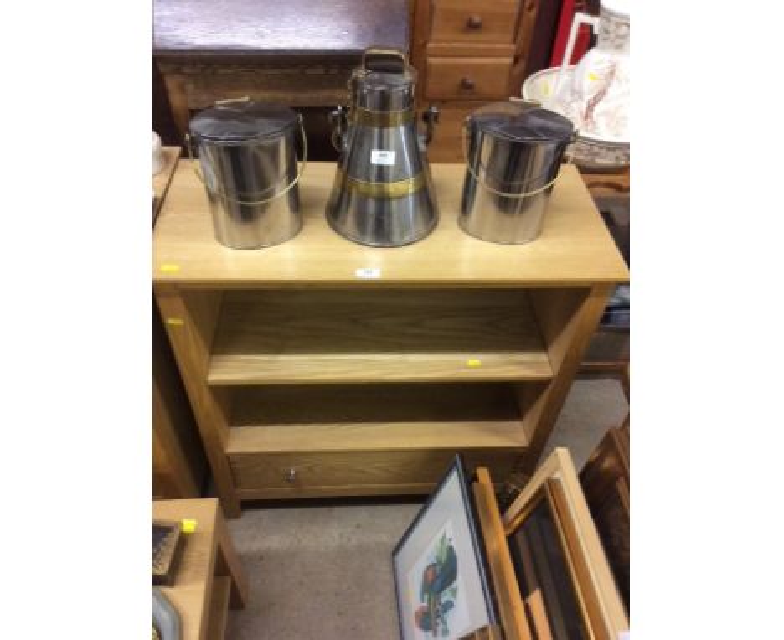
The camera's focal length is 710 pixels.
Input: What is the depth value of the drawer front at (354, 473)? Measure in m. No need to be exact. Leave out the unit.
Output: 1.76
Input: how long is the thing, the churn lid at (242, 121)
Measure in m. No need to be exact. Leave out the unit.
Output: 0.17
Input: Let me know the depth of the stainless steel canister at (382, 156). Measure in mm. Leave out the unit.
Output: 1208
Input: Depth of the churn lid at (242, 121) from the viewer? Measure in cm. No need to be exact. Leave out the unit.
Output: 117
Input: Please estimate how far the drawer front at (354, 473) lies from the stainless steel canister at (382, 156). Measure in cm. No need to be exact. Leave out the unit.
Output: 86
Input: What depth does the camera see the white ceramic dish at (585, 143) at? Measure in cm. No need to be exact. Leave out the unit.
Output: 171
